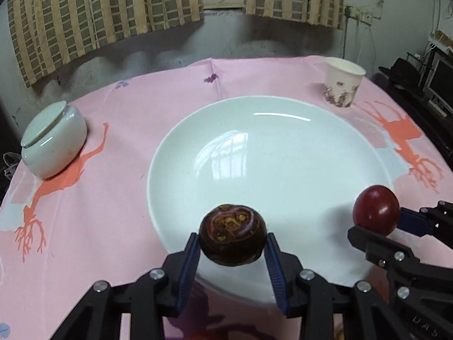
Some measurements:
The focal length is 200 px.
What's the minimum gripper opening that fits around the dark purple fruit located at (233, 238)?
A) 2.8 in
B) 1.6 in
B) 1.6 in
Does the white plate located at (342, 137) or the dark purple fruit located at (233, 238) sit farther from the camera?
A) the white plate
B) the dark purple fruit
A) the white plate
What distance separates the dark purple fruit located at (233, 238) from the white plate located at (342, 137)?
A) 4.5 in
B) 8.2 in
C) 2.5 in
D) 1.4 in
B) 8.2 in
